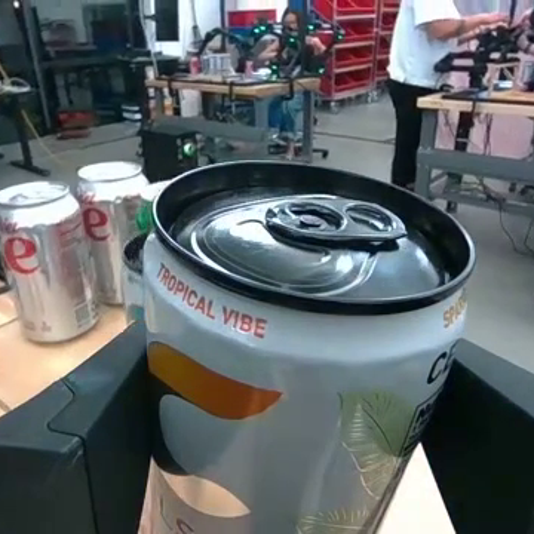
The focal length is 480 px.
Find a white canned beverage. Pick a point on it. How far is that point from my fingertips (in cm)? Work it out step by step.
Where the fingertips would meet: pixel (298, 344), depth ≈ 10.9 cm
White canned beverage: pixel (307, 264), depth ≈ 7.4 cm
Ahead = object depth − fingertip depth = 7.4 − 10.9 = -3.5 cm
Right of the fingertips ≈ -0.2 cm
Down from the fingertips ≈ -1.8 cm
Total distance = √(ahead² + right² + down²) = √((-3.5)² + (-0.2)² + (-1.8)²) = 3.9 cm
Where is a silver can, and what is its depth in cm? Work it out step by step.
Pixel: (113, 180)
Edge pixels: (96, 278), (116, 161)
Size in the image = √((116 − 96)² + (278 − 161)²) = 119 px
True size ≈ 10.4 cm
Distance from the camera = focal length × true size ÷ size in the image = 480 × 10.4 ÷ 119 = 41.9 cm
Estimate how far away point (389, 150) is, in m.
4.39
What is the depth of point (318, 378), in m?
0.07
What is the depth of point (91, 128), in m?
5.28
